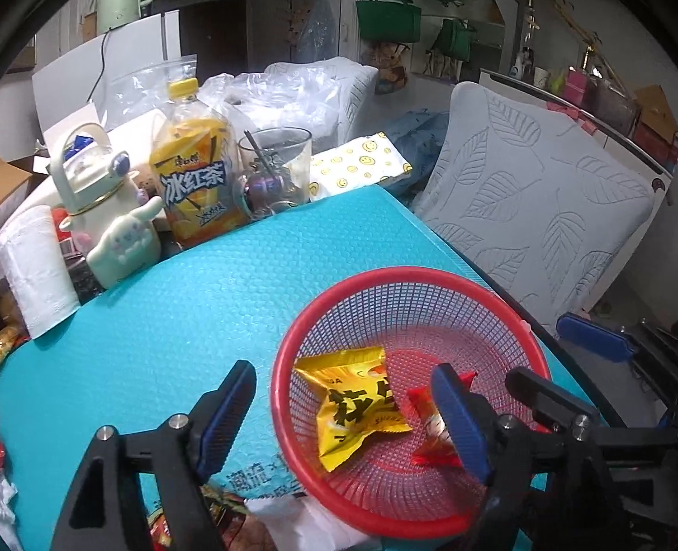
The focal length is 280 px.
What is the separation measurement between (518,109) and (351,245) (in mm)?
474

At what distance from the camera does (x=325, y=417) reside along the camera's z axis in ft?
0.484

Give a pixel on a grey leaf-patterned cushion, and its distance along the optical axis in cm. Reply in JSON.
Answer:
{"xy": [536, 212], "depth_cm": 40.3}

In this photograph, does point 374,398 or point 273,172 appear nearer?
point 374,398

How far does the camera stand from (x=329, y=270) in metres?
0.265

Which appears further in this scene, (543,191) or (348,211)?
(543,191)

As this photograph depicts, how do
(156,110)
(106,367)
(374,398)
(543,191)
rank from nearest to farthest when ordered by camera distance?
(374,398) → (106,367) → (156,110) → (543,191)

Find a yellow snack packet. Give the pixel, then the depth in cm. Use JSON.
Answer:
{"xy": [355, 406], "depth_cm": 14.3}

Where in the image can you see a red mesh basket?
(355, 515)

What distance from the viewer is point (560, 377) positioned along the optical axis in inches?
7.48

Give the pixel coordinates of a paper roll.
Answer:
[34,270]

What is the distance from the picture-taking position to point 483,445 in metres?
0.061

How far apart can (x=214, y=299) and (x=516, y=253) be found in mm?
491

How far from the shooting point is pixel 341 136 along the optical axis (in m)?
0.487

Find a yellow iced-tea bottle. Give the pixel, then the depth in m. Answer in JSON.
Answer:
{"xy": [196, 184], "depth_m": 0.249}

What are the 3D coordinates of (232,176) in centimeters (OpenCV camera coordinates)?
(-11.0, -10.4, 26.2)

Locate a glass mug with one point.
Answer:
(276, 166)

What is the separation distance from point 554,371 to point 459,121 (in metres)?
0.486

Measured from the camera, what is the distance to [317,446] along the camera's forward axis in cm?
13.4

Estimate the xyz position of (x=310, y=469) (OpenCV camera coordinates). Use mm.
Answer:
(-14, 93, 110)

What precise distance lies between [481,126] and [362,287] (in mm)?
471

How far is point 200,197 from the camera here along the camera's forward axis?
0.854ft

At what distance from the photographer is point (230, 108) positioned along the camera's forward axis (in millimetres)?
301
